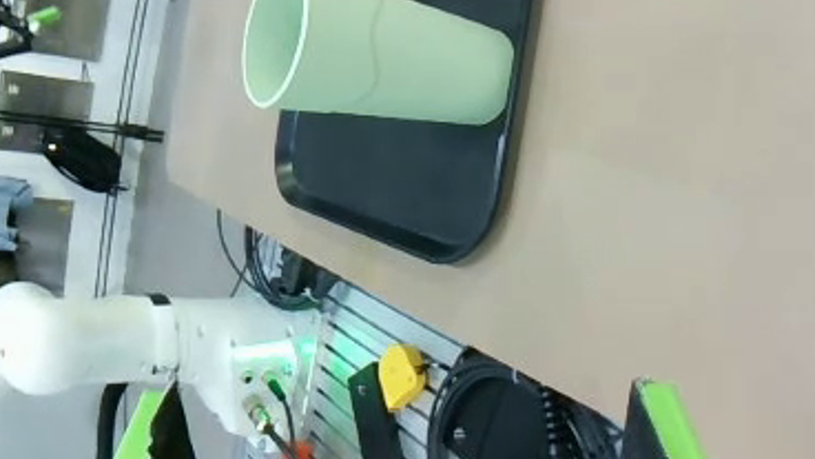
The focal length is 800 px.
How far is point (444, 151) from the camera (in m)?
0.572
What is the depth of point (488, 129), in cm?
53.3
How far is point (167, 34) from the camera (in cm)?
417.3
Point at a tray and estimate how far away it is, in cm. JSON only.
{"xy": [419, 185], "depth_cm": 59.2}
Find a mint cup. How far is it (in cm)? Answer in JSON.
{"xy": [335, 45], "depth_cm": 42.9}
